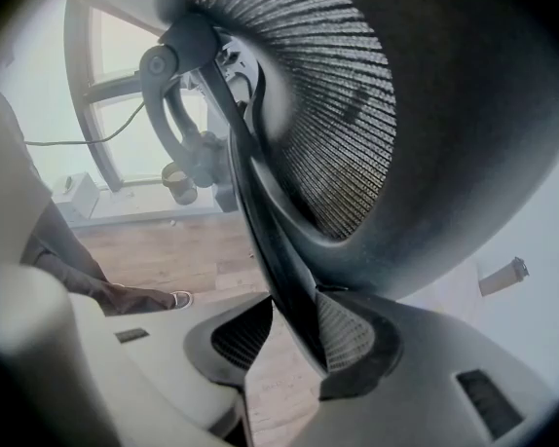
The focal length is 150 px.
distance from camera to point 167,239? No need to be exact. Tell me briefly.
=> Depth: 98 cm.
How far is point 167,239 from point 222,227? No need to be exact. Tell me briefly.
=> Straight line: 43 cm.
Estimate the real-world distance between point 168,201 and point 158,233. No need to be exact. Answer in a sentence.
=> My estimate is 26 cm.
From the camera, how far is point 222,227? No need to be exact. Tell me briefly.
=> Roughly 116 cm from the viewpoint.
i need the depth for point 240,255
No need to be exact. Tell me briefly.
=> Approximately 108 cm.
